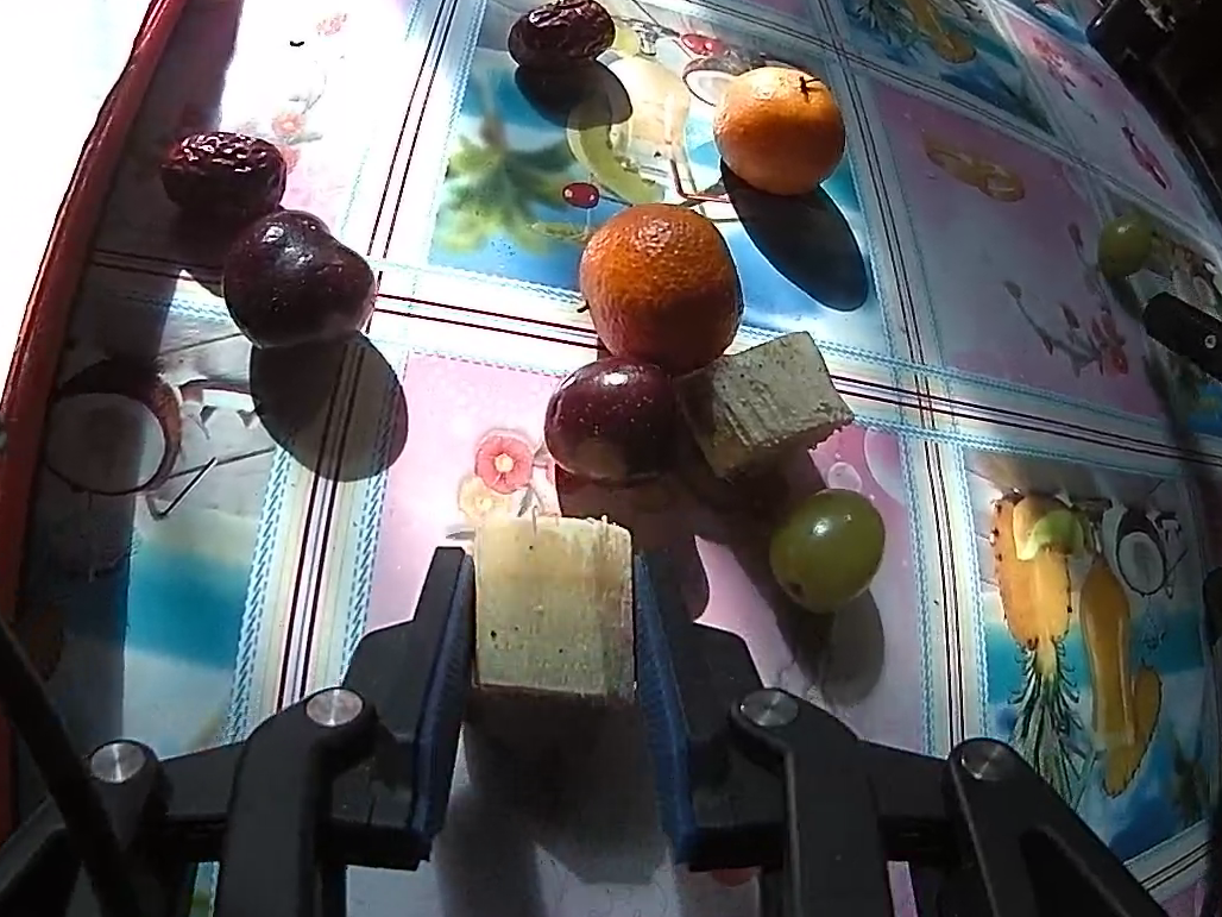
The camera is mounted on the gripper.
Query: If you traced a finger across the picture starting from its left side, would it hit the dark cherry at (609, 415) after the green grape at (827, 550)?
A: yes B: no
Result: B
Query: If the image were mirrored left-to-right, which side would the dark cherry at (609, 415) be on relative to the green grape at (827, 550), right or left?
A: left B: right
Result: B
